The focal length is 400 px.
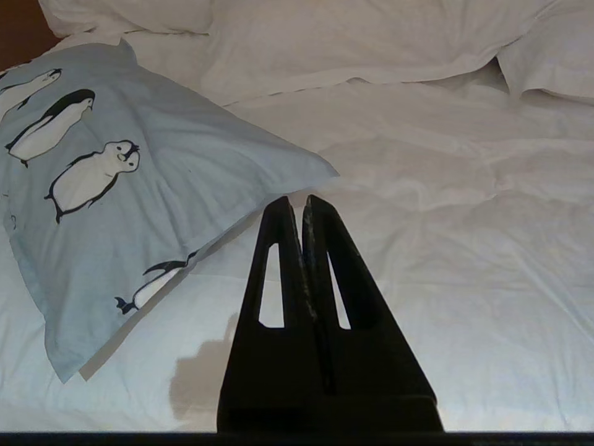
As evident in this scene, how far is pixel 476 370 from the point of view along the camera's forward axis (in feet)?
1.395

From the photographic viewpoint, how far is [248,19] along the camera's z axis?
82.7 cm

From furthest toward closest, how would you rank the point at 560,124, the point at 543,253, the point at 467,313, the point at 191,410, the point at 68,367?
the point at 560,124
the point at 543,253
the point at 467,313
the point at 191,410
the point at 68,367

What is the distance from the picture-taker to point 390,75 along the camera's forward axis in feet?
2.830

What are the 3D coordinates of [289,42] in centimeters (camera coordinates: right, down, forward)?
(-1.8, -36.9, 82.6)

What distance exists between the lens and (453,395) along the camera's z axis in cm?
41.0

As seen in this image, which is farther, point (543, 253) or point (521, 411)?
point (543, 253)

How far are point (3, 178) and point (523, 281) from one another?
2.096ft

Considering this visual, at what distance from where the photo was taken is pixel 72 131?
0.449 m

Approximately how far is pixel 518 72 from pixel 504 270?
0.480m

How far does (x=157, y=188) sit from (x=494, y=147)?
1.891ft

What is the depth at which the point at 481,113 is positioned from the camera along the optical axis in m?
0.795

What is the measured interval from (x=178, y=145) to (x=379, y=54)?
57.2 centimetres

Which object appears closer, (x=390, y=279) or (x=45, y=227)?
(x=45, y=227)

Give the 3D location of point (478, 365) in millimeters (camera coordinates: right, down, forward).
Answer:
(188, 148, 429)

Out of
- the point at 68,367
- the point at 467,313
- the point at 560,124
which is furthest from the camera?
the point at 560,124

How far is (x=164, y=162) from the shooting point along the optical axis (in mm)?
430

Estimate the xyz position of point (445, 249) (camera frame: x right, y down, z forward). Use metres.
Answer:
(0.191, 0.035, 0.535)

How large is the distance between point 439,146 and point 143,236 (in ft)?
1.729

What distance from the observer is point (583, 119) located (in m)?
0.787

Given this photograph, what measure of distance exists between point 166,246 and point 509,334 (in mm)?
382

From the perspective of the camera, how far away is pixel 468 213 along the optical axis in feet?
1.937
